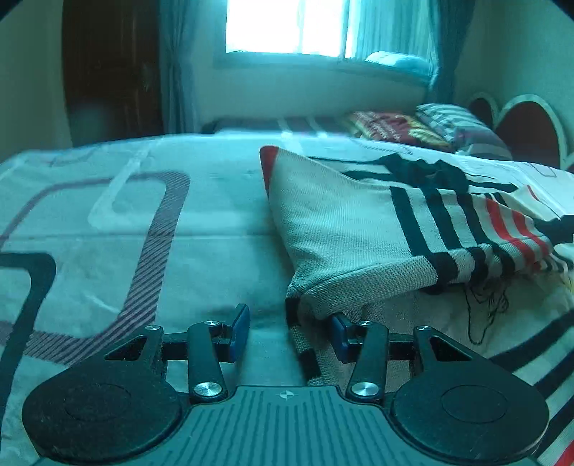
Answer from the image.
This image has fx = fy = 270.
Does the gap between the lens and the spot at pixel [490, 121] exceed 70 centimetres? Yes
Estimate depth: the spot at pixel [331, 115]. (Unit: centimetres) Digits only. 165.1
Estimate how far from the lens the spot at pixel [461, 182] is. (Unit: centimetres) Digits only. 30.0
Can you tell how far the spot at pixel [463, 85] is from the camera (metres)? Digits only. 1.472
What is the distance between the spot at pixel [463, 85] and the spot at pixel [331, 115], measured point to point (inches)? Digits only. 46.0
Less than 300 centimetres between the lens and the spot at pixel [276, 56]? Yes
